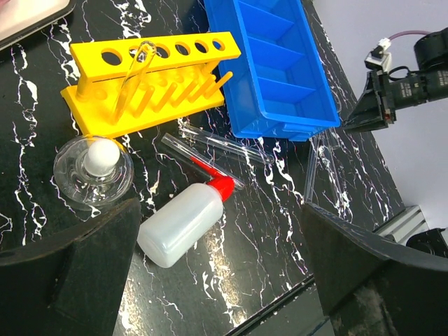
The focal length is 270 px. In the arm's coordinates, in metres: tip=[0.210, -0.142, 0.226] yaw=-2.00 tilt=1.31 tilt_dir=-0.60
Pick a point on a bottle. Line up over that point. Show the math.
Bottle: at (183, 224)
Where the gripper would land: (124, 246)
Offset right in the image ≈ 0.050 m
Offset up in the image ≈ 0.023 m
Image right, in the arm's axes = (cos(yaw), sin(yaw)) = (cos(-2.00), sin(-2.00)) = (-0.416, -0.909)
Image up, in the arm's axes = (-sin(yaw), cos(yaw)) = (0.909, -0.416)
Move = offset right · image right + offset up · image up = 0.050 · (-0.416, -0.909) + 0.023 · (0.909, -0.416) = (0.000, -0.055) m
New position = tip + move = (0.210, -0.142) + (0.000, -0.055) = (0.210, -0.197) m
Length of the move = √(0.000² + (-0.055)²) = 0.055 m
Lined up to begin with (within 0.02 m)? 0.055 ≥ 0.02, so no
